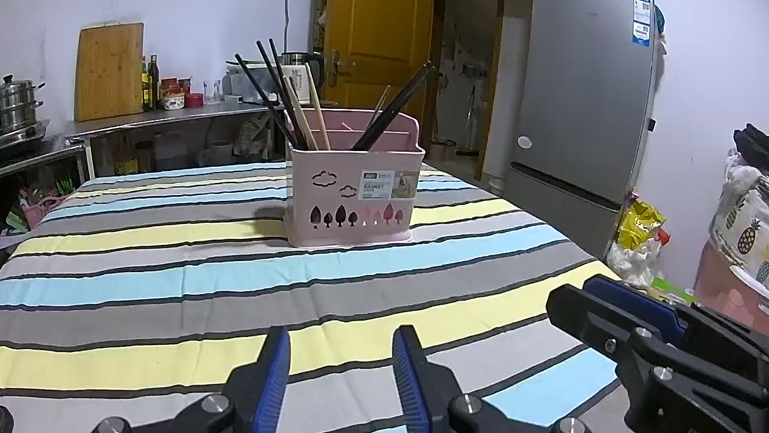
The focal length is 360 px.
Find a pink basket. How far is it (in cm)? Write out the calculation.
Location: (345, 197)
Edges: (287, 176), (417, 182)
Size in the image = √((417 - 287)² + (182 - 176)²) = 130 px
True size ≈ 14.3 cm
Distance = focal length × true size / size in the image = 360 × 14.3 / 130 = 39.6 cm
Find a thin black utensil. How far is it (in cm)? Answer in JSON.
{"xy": [374, 129], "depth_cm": 34.4}
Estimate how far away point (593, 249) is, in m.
1.068
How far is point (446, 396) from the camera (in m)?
0.081
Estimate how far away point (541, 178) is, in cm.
116.7
